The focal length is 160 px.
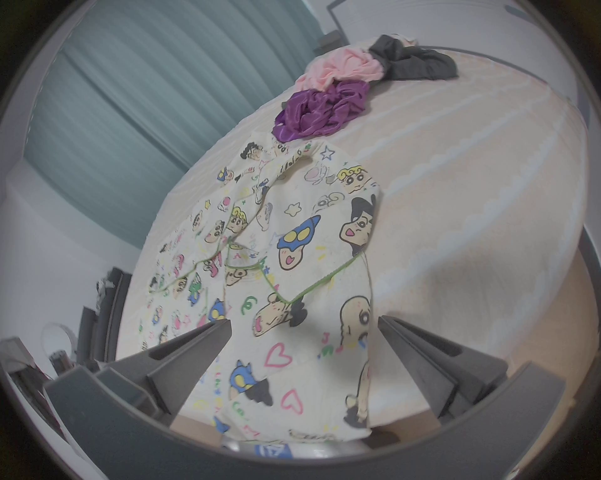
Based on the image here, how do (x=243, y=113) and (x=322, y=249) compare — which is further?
(x=243, y=113)

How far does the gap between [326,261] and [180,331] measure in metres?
0.24

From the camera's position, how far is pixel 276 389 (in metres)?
0.10

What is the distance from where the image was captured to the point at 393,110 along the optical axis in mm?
209

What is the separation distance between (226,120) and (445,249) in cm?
166.2

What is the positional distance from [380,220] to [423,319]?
8.9 centimetres

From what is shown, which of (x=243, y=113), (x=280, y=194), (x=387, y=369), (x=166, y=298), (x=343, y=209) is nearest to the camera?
(x=387, y=369)

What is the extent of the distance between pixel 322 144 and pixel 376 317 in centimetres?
22.8

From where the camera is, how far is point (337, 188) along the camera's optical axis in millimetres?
181

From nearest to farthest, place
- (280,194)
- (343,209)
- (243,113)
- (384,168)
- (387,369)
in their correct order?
(387,369), (343,209), (384,168), (280,194), (243,113)

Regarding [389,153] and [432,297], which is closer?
[432,297]

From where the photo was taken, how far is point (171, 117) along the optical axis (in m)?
0.94

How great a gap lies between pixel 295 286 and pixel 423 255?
0.10 meters

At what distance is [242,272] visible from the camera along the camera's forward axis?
17.7 centimetres

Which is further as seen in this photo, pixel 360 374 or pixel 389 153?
pixel 389 153

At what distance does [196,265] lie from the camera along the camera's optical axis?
251 mm

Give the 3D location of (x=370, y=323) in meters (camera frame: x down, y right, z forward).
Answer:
(0.060, 0.051, 0.104)

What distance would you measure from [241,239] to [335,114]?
0.26 m

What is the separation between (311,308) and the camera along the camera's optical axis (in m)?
0.12

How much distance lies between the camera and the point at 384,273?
116 millimetres

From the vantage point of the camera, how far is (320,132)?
0.835ft

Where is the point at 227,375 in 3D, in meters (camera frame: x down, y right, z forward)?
(0.139, -0.074, 0.128)

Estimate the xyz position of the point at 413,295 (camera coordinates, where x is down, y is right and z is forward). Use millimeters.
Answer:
(39, 81, 98)
